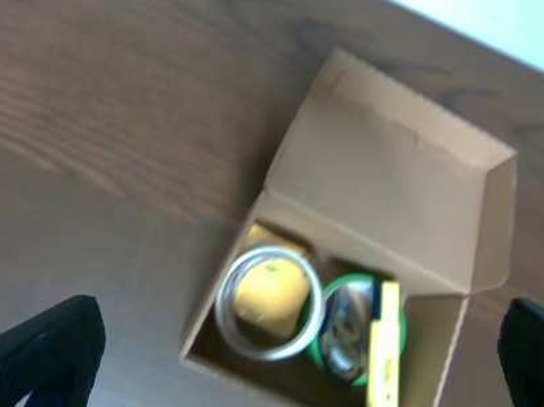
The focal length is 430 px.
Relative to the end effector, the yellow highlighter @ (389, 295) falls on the right.
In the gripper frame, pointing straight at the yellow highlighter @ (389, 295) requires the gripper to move down.
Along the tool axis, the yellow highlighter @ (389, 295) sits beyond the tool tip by 0.21 metres.
